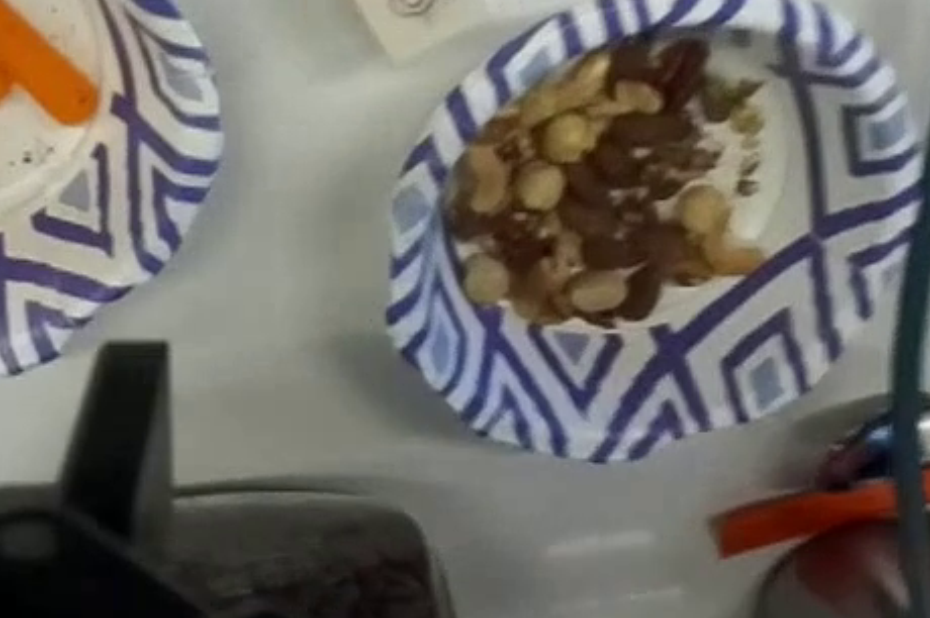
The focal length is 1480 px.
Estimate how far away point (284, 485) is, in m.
0.48
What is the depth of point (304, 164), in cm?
41.8
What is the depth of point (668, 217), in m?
0.44
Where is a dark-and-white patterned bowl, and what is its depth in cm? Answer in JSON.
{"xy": [585, 392], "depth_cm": 44.0}
